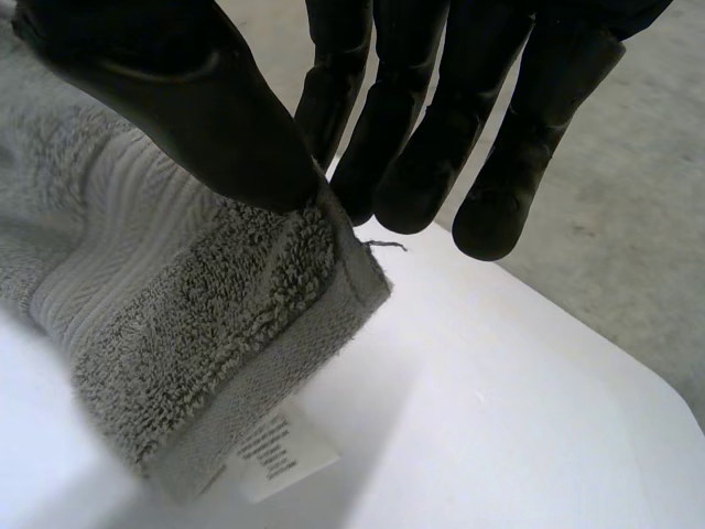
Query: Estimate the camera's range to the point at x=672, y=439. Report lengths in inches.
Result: 18
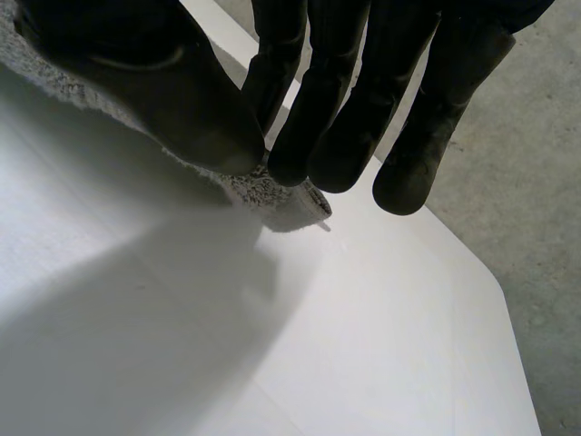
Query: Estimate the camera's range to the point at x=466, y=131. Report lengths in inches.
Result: 23
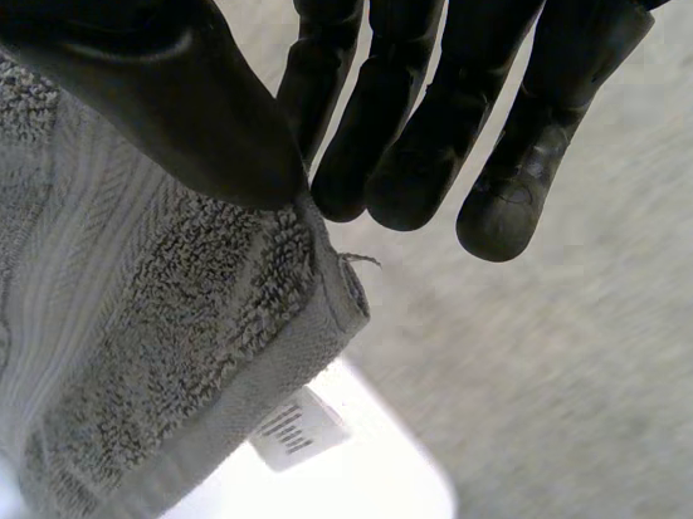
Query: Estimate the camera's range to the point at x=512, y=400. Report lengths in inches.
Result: 28
